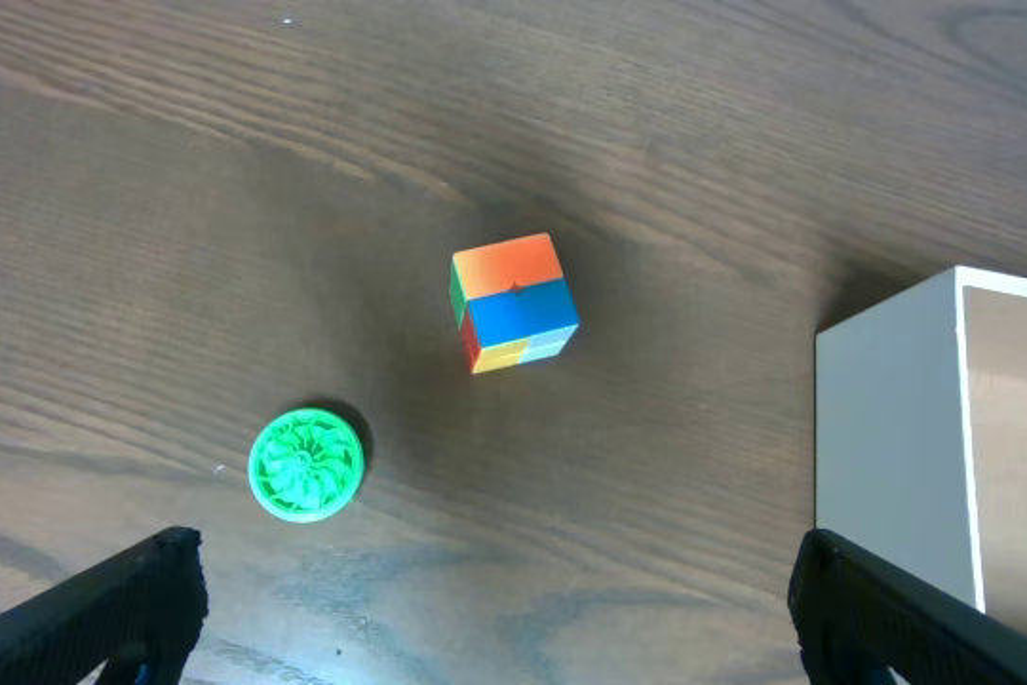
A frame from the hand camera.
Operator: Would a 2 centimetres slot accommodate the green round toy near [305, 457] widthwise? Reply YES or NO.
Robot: NO.
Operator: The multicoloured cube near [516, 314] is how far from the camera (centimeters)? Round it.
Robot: Depth: 29 centimetres.
